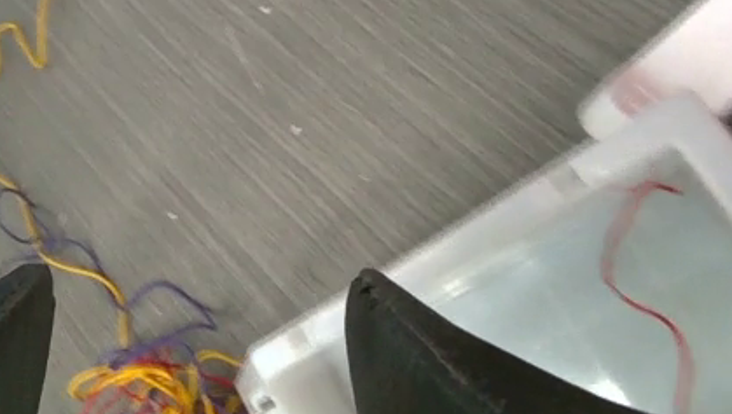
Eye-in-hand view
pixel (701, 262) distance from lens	27 centimetres
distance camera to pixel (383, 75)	31 centimetres
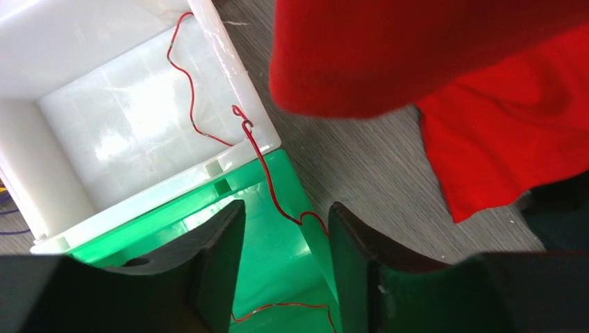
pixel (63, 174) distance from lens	22 centimetres
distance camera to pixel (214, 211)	22 centimetres
